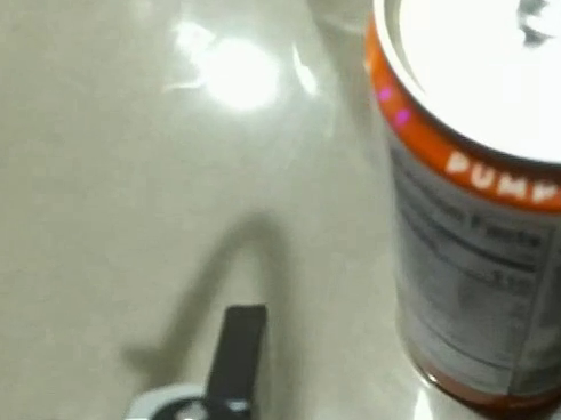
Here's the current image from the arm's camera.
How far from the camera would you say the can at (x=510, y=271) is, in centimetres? 13.4 centimetres.
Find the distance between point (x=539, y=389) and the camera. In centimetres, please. 19.6 centimetres.
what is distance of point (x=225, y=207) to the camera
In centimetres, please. 26.1 centimetres.
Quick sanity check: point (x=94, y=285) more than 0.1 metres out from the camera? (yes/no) Yes.
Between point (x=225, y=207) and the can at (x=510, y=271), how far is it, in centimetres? 13.9 centimetres.
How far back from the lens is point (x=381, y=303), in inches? 9.4 inches.
